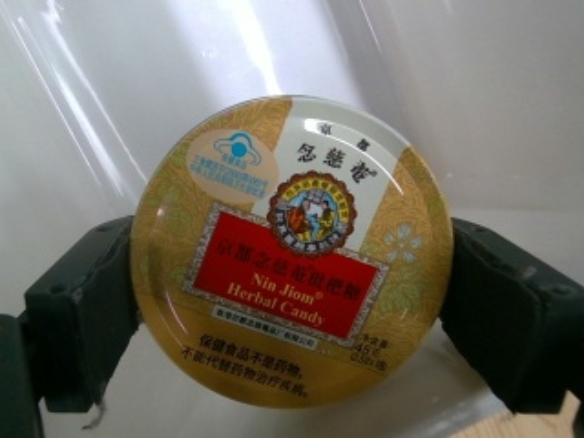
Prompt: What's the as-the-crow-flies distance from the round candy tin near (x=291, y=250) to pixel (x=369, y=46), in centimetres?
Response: Around 15.5 centimetres, point to point.

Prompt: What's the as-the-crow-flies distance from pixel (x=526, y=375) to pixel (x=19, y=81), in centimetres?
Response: Around 20.8 centimetres, point to point.

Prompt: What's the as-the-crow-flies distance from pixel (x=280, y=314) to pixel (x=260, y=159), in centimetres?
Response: Around 2.9 centimetres, point to point.

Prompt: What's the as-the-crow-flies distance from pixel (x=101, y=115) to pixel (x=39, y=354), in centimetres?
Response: Around 14.3 centimetres, point to point.

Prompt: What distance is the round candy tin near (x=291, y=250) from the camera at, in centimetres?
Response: Somewhere near 7.2 centimetres.

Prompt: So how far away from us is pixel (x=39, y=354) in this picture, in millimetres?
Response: I'd estimate 60 millimetres.

